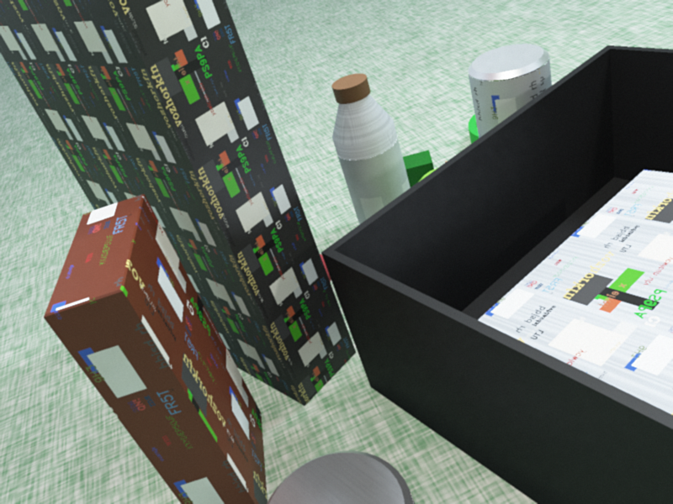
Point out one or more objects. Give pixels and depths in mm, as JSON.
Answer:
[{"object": "bottle", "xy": [367, 147], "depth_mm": 516}]

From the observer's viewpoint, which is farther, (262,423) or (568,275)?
(262,423)

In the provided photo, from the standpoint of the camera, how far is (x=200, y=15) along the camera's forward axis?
1.021 ft

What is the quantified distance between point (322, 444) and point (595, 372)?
18.0cm

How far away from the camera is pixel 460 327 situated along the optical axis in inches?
11.45

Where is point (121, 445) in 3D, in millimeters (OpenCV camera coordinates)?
(-158, 142, 456)

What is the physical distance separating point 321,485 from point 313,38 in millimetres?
986

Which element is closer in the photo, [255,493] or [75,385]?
[255,493]

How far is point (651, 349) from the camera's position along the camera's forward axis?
31.2cm

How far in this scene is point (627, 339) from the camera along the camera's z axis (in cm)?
32.3

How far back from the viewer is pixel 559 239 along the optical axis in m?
0.499

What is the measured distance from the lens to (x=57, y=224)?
0.809 meters

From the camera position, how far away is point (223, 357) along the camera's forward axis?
39.0cm

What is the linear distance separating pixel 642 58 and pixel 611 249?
0.173 m

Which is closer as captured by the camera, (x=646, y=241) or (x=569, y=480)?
(x=569, y=480)

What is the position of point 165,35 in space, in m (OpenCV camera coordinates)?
(-0.083, -0.105, 0.300)

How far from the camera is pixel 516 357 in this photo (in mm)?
268

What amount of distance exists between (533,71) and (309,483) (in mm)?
354
